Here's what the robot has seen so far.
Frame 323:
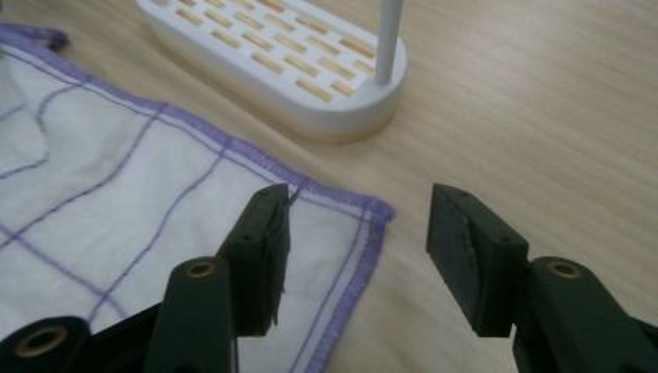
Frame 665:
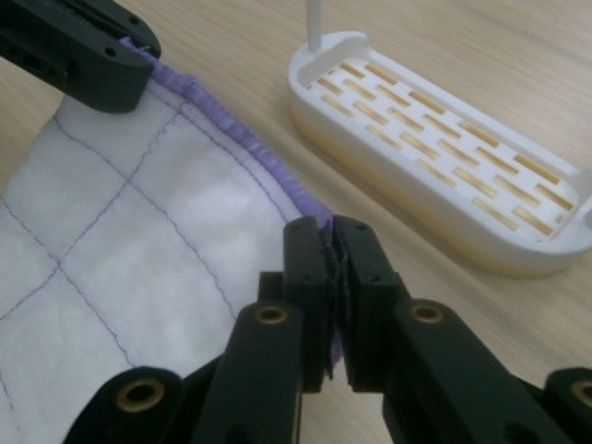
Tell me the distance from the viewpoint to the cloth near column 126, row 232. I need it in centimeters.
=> 14.2
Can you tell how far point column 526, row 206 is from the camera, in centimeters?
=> 18.2
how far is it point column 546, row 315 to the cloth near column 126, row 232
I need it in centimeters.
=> 17.1
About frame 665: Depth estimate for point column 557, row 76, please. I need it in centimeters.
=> 24.0
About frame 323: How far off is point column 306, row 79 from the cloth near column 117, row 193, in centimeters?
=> 10.7
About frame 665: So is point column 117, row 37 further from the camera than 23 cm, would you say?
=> no
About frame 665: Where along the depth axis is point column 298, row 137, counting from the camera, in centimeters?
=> 22.2
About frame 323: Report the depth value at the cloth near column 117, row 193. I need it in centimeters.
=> 16.0
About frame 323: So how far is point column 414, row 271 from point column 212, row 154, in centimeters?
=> 11.0
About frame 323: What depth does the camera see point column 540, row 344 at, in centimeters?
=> 6.2
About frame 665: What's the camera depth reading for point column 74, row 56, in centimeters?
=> 10.7
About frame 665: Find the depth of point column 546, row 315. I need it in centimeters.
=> 16.9
